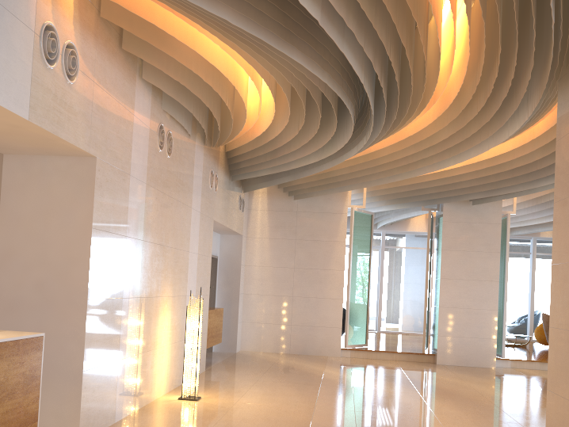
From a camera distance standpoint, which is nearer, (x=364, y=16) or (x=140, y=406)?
(x=364, y=16)

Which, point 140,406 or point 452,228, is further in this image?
point 452,228

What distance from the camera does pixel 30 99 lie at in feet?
16.6

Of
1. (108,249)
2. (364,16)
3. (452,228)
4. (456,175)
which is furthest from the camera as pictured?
(452,228)

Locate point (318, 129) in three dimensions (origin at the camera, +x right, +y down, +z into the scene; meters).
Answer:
(0.50, -1.25, 10.65)

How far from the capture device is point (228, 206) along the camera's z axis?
13.6 m

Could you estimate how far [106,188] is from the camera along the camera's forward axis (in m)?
6.70

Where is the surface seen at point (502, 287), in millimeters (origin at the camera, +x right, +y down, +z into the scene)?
(4868, 1669, 15776)

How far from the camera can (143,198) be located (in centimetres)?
790

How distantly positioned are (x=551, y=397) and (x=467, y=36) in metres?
3.88

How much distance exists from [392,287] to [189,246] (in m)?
13.8

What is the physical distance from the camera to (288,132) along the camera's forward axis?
35.9 feet

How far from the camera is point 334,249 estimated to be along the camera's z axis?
16.0 metres

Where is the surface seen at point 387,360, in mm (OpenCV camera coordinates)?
(2310, 3278, 15618)

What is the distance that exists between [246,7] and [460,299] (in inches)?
440

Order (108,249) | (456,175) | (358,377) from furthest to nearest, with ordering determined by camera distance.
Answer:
(456,175) → (358,377) → (108,249)

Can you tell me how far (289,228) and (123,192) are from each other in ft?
29.9

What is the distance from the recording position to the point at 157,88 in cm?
834

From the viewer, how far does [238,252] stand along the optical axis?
1555 cm

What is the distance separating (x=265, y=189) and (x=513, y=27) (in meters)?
9.57

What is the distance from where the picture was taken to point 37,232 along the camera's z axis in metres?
6.38

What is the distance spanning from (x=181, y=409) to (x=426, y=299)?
8.72 m

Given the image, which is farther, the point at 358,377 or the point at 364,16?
the point at 358,377
